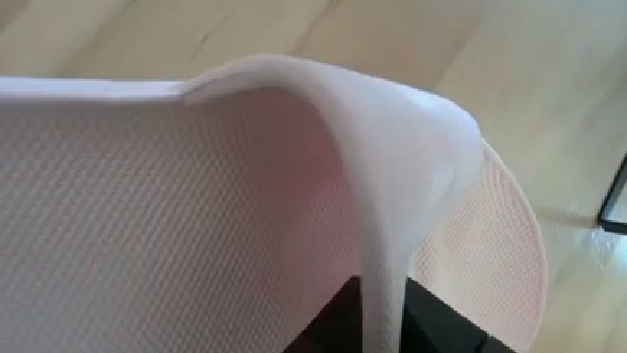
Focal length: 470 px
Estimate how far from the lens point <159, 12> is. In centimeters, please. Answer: ~10.5 cm
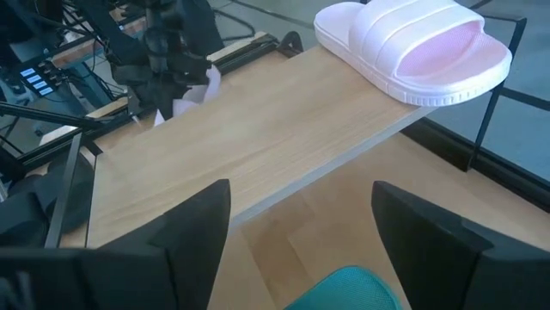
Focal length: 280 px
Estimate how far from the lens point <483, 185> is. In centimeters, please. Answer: ~33.1 cm
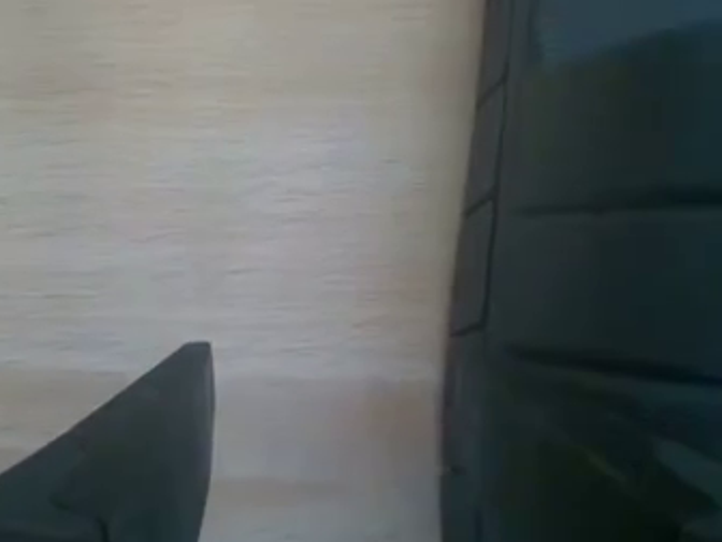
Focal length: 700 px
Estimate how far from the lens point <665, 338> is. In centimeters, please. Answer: ~9.8 cm
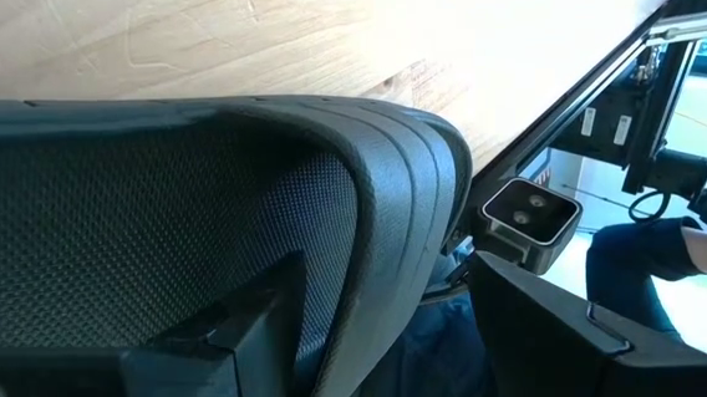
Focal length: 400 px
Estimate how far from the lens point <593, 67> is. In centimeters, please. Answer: ~33.1 cm
